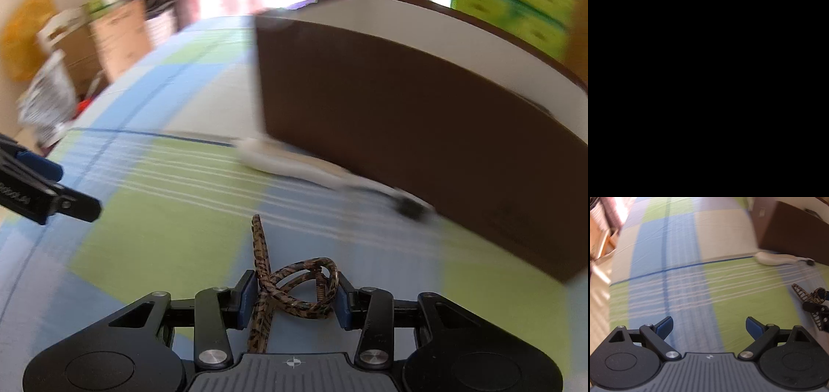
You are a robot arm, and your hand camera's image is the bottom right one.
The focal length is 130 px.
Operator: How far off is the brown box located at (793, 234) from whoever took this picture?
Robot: Its depth is about 18.8 cm.
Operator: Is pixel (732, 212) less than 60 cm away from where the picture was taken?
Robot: Yes
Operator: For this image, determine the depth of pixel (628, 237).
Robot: Roughly 25.4 cm.
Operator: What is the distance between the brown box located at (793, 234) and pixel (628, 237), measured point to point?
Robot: Somewhere around 38.3 cm.
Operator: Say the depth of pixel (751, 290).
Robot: Pixel (751, 290) sits about 21.4 cm away.
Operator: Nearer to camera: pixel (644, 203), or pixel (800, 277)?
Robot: Pixel (800, 277) is nearer.
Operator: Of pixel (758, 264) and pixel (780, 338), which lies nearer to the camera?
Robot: I'd say pixel (780, 338).
